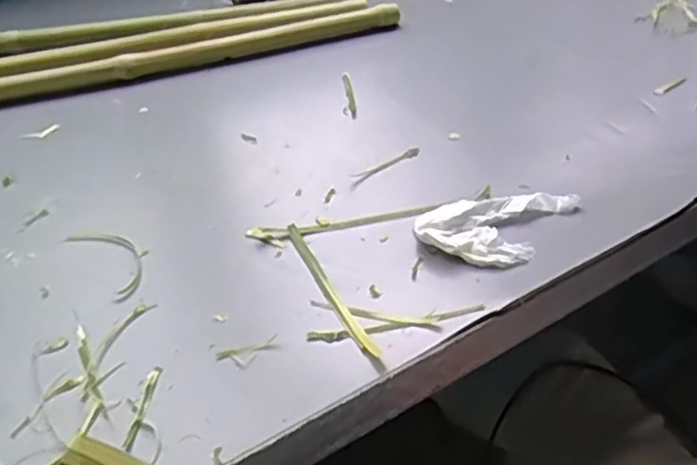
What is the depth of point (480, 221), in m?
0.359
